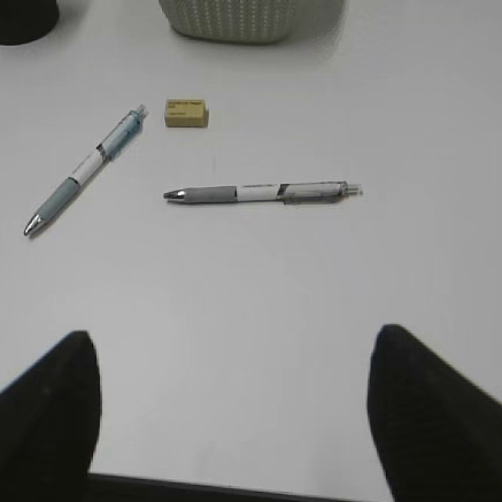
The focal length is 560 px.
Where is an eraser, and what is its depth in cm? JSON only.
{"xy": [185, 114], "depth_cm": 45.4}
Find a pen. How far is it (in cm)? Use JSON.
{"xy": [129, 126], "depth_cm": 45.1}
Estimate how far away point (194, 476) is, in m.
0.314
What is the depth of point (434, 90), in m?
0.479
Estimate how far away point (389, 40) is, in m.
0.516
